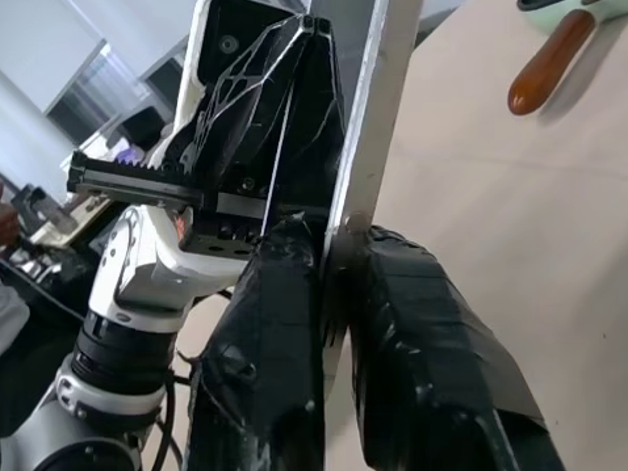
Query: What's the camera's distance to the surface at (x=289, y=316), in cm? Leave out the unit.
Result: 6.4
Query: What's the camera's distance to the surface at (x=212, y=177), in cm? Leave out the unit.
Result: 14.9
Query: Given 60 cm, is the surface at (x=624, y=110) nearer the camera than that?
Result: Yes
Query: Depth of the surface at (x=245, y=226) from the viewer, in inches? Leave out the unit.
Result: 6.2
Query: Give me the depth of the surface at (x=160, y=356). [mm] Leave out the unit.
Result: 288
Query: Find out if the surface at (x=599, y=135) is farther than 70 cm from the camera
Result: No
